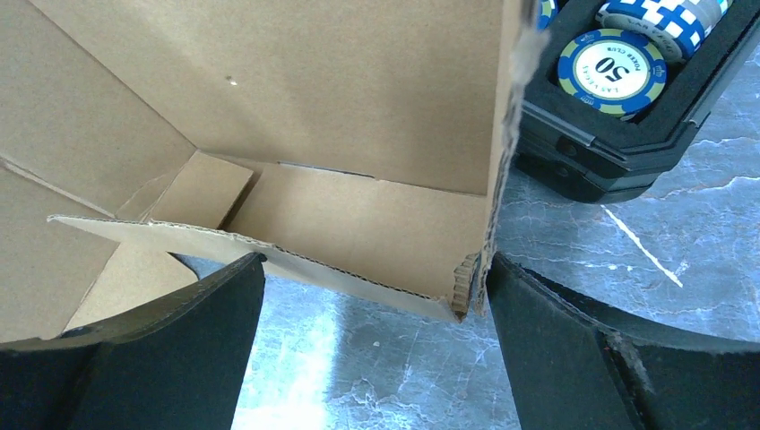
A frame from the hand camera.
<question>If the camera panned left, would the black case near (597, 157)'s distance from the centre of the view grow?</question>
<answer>yes</answer>
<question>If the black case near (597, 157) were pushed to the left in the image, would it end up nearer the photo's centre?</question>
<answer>yes</answer>
